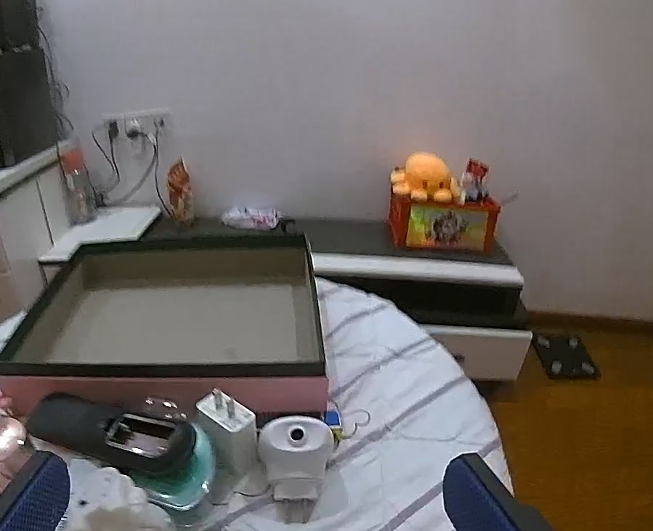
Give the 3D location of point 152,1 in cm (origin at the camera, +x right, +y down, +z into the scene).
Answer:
(-51.0, -87.8, 119.0)

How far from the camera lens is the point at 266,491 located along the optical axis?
0.901 feet

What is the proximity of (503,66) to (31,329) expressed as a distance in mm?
1487

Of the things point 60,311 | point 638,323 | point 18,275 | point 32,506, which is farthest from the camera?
point 638,323

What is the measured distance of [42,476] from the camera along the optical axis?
0.257 feet

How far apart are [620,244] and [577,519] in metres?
1.132

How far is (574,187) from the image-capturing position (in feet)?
4.882

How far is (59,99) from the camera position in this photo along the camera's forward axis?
1.306 metres

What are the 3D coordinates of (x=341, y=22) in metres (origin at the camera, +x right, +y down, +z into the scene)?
(0.073, -0.763, 1.257)

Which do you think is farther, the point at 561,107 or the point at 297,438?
the point at 561,107

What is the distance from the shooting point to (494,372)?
4.340 ft

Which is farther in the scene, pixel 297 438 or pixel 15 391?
pixel 15 391

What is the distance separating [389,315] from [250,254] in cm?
17.5

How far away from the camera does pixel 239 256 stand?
51.9 cm

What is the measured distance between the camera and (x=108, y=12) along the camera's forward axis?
1.189 meters

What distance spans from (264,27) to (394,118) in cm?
49.9

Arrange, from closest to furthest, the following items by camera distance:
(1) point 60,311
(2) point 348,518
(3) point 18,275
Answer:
(2) point 348,518 → (1) point 60,311 → (3) point 18,275

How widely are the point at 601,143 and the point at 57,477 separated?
1.800 meters

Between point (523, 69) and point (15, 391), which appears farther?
point (523, 69)

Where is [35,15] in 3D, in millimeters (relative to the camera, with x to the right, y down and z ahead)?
(-897, -883, 1084)

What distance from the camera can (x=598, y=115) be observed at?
1.356 meters

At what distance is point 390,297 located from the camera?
1.265m

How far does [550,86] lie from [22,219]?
5.717 feet
